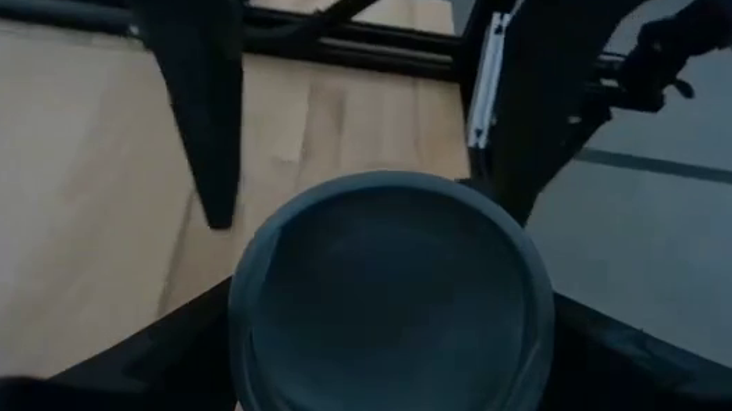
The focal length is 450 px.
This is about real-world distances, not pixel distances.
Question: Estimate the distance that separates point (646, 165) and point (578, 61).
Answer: 1.884 m

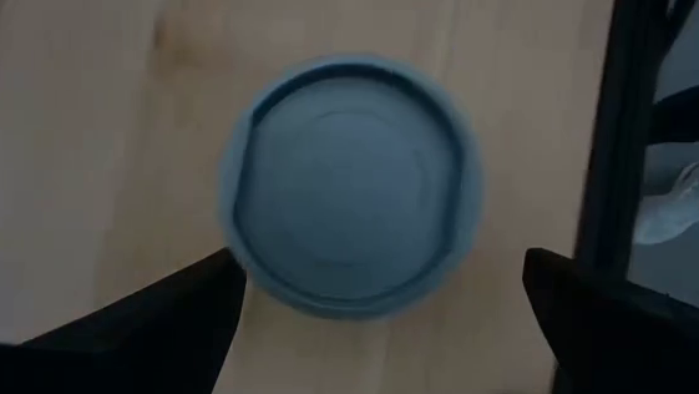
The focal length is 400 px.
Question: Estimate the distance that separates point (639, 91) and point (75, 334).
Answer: 0.175 m

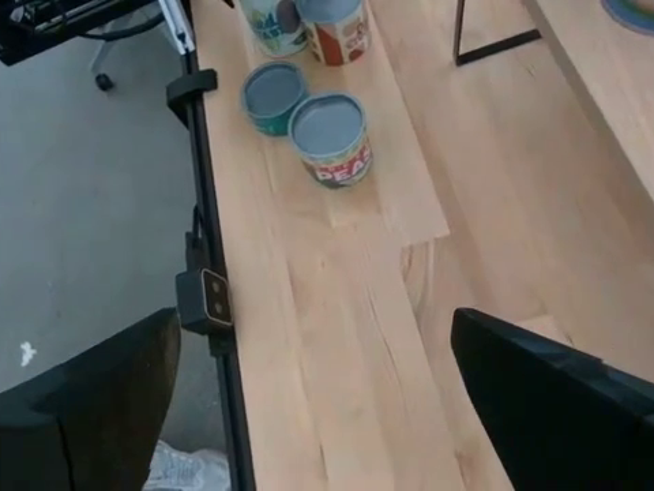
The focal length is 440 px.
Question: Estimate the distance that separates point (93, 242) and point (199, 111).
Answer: 1.199 m

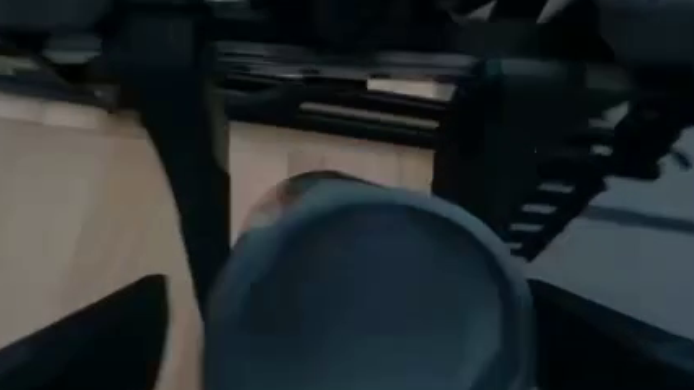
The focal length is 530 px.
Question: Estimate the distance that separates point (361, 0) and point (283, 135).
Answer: 0.496 m

